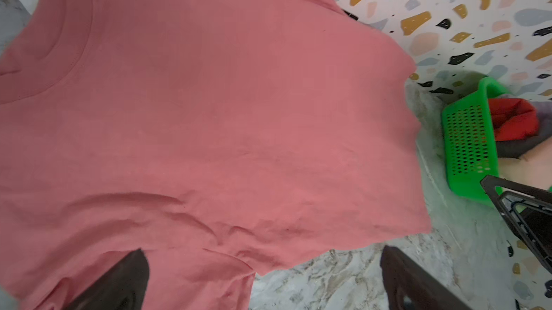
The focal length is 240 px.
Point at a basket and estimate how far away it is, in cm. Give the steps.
Pixel: (471, 159)
Edge pixels: (464, 196), (476, 90)
Size in the image = sqrt((476 - 464)^2 + (196 - 90)^2) = 107 px
Physical size ≈ 21.2 cm
Distance = focal length * physical size / size in the image = 240 * 21.2 / 107 = 47.6 cm
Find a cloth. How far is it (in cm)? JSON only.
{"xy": [189, 120], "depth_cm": 26.6}
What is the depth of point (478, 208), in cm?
56.1
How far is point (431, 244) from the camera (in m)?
0.443
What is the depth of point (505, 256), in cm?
58.2
